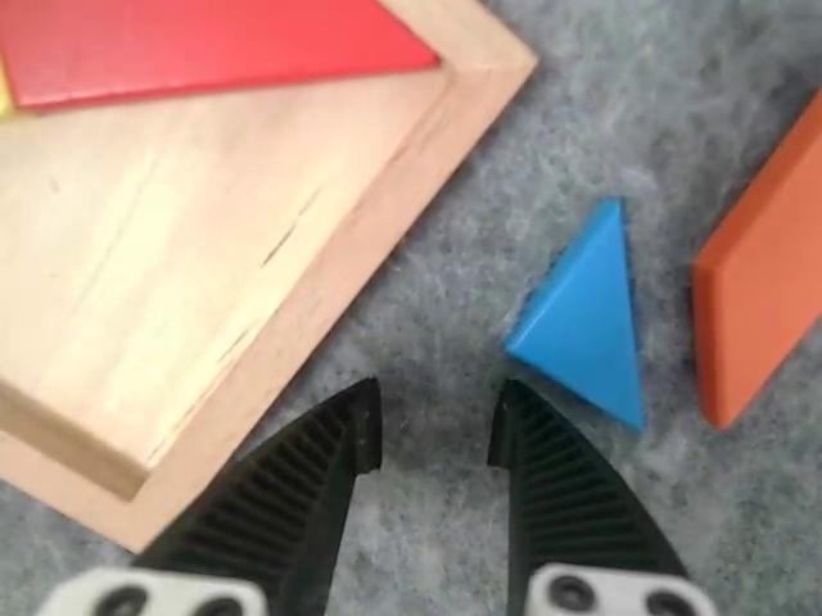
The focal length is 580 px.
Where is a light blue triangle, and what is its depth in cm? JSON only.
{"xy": [572, 333], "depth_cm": 11.0}
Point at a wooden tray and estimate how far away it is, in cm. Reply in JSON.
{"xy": [189, 240], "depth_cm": 10.7}
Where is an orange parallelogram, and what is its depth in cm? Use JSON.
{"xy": [758, 270], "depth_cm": 10.8}
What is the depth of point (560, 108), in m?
0.106
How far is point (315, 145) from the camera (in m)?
0.104
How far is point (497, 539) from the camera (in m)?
0.131
